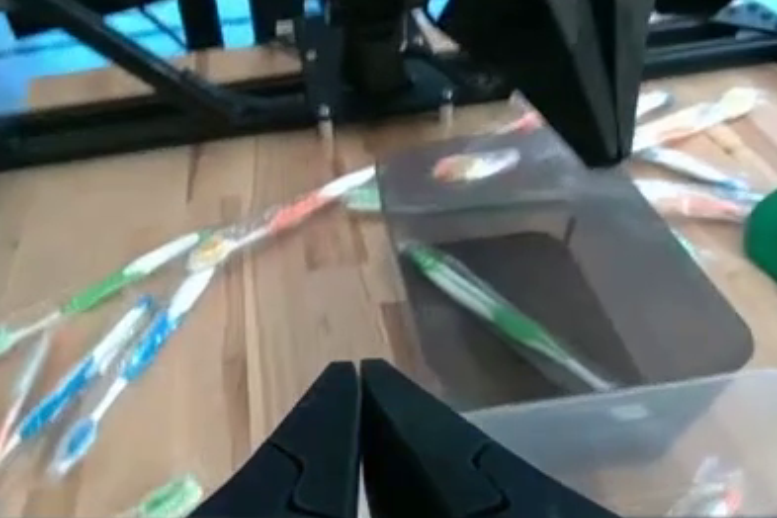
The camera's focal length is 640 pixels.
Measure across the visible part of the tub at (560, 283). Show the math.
Actual span ≈ 15.8 cm
Edge pixels: (402, 284), (679, 242)
Span in pixels = √((679 - 402)² + (284 - 242)²) = 280 px
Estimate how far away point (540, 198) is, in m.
0.431
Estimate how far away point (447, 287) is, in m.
0.400
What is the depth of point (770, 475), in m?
0.306
